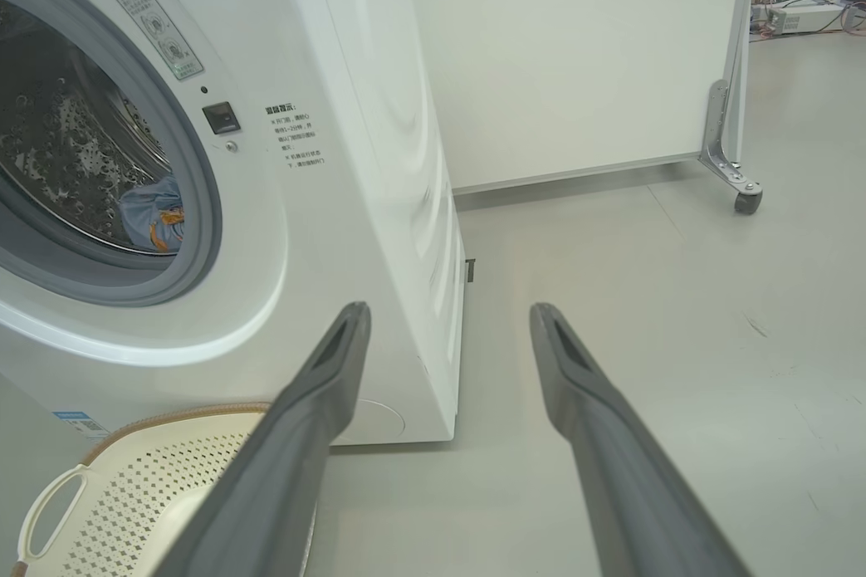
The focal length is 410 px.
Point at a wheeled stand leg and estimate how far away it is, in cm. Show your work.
Position in the image: (712, 154)
Endpoints: (708, 103), (743, 213)
Apparent size = √((743 − 708)² + (213 − 103)²) = 115 px
True size ≈ 25.5 cm
Distance = focal length × true size / apparent size = 410 × 25.5 / 115 = 90.9 cm
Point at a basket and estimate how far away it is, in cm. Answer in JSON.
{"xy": [152, 470], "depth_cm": 56.0}
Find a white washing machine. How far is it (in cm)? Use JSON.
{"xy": [214, 100], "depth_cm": 30.1}
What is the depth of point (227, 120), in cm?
30.9
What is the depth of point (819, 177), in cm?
90.0
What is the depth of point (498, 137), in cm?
94.4
